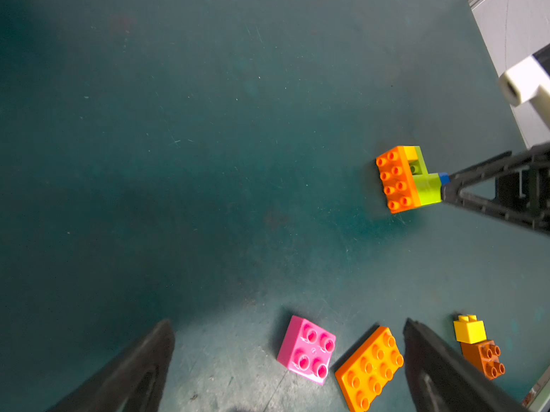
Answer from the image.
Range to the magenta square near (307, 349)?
The depth is 16.8 centimeters.
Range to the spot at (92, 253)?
The depth is 14.8 centimeters.
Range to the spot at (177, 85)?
The depth is 19.3 centimeters.
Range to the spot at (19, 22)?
The depth is 16.2 centimeters.
